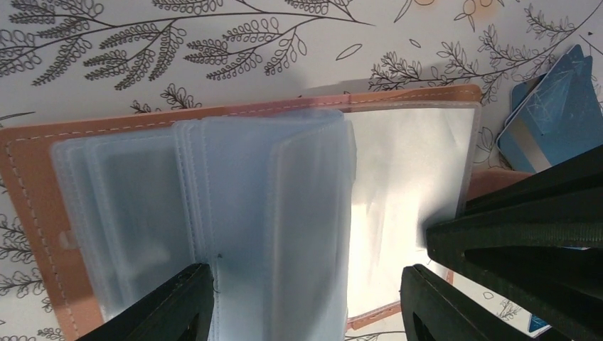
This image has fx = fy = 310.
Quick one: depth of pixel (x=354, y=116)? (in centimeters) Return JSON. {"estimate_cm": 10.9}
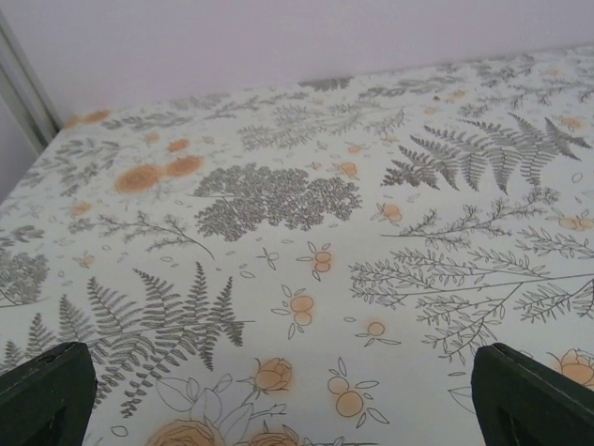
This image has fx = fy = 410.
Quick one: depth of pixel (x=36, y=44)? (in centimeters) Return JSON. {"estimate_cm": 40.6}
